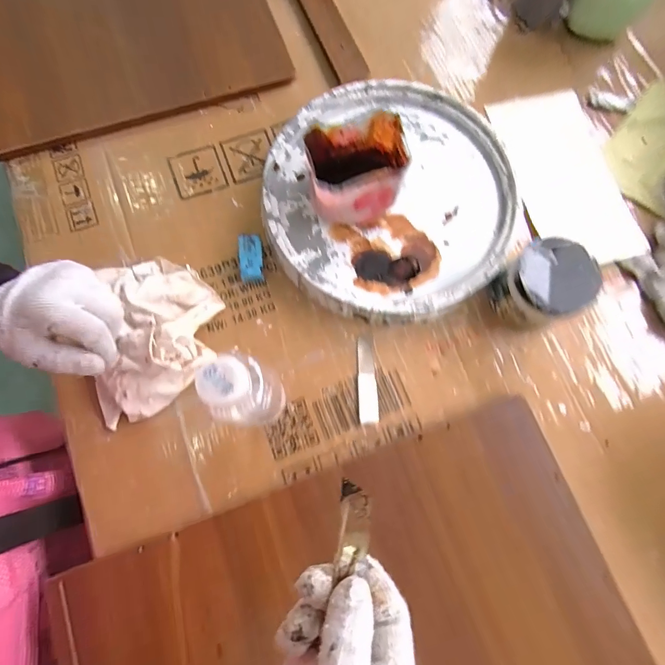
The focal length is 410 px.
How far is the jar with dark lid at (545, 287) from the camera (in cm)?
42.9
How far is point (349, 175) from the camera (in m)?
0.398
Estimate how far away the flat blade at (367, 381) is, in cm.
45.1
